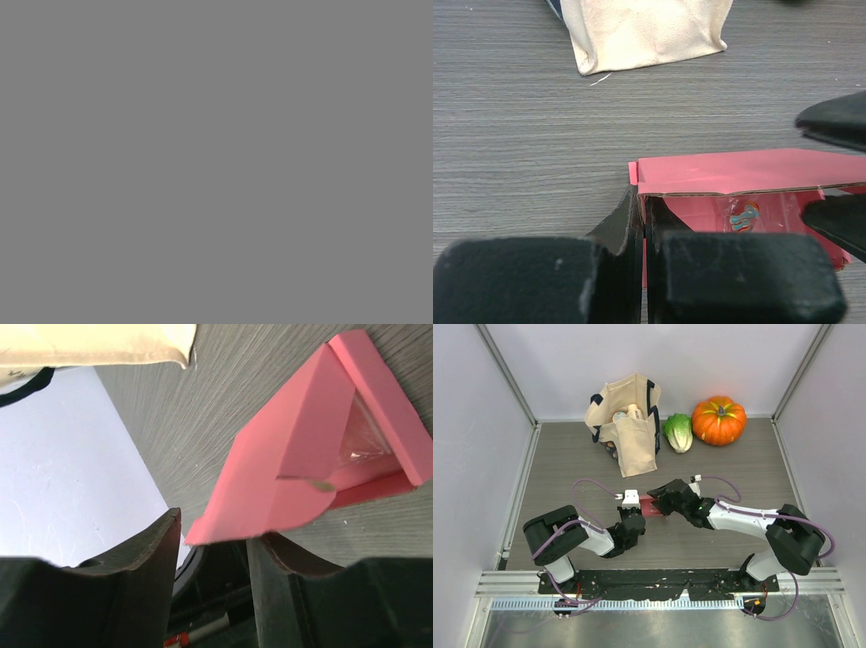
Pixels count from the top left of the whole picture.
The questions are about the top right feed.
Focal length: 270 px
What depth does the camera see the spot at [591, 25] at? I need it in cm. Digits only.
22.4
Can you measure the spot at [444, 86] to the spot at [458, 234]? I need it in cm. Digits only.
14.1
How far away from the viewer does the spot at [692, 86] sit? I need it in cm. Digits only.
25.1
